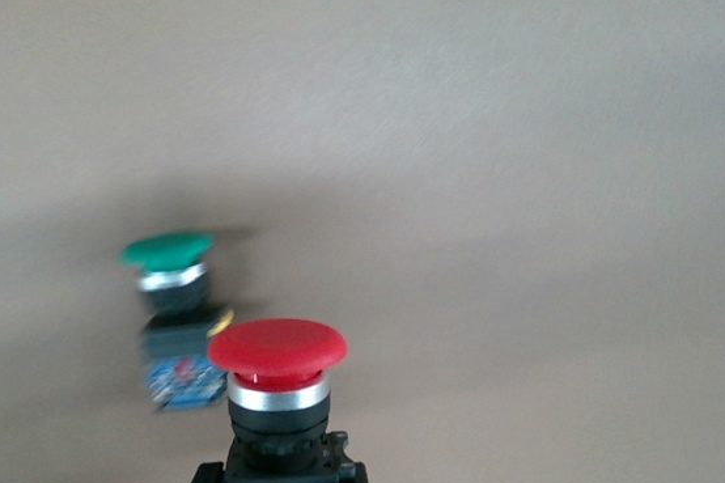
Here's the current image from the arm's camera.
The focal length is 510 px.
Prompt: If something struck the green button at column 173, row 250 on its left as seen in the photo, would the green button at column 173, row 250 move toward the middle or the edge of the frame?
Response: the middle

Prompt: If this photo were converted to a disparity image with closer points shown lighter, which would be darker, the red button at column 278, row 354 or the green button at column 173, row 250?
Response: the green button

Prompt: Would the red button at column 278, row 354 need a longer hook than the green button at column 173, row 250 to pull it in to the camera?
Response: no

